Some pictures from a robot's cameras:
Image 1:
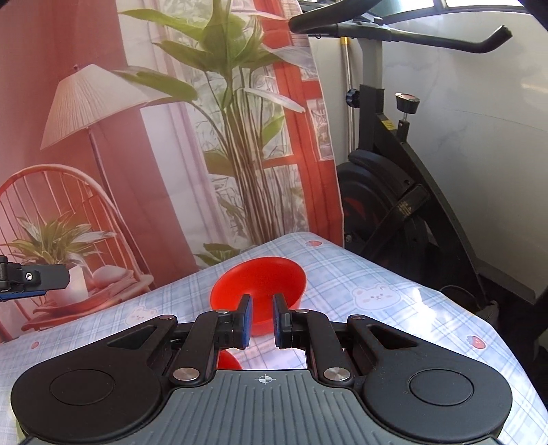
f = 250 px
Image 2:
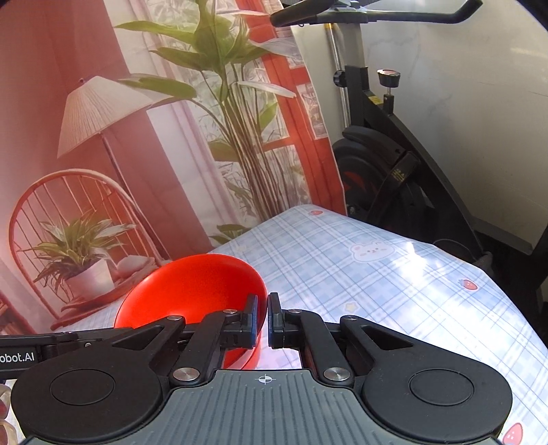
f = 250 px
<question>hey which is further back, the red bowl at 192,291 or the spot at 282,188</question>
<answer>The spot at 282,188.</answer>
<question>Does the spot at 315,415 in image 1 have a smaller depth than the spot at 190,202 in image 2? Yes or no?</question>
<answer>Yes.</answer>
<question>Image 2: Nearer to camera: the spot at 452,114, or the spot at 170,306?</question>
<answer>The spot at 170,306.</answer>
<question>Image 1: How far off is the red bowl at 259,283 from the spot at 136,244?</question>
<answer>0.33 metres.</answer>
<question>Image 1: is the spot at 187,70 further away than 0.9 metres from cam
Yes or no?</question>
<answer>No.</answer>
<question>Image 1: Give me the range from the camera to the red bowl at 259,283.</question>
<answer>0.35 metres.</answer>
